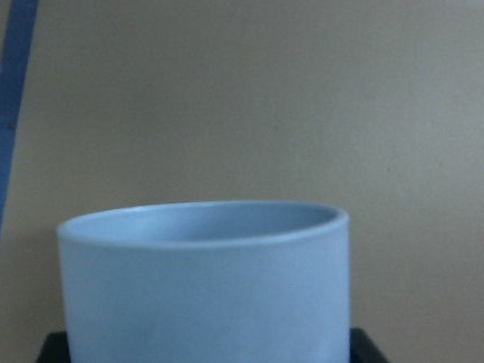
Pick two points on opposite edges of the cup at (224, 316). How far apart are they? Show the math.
Actual size: about 8.0 cm
Endpoints: (65, 316), (349, 316)
Apparent size = 349 - 65 = 284 px
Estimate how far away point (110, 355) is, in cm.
12.5
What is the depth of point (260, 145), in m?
0.20
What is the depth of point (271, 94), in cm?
20.1
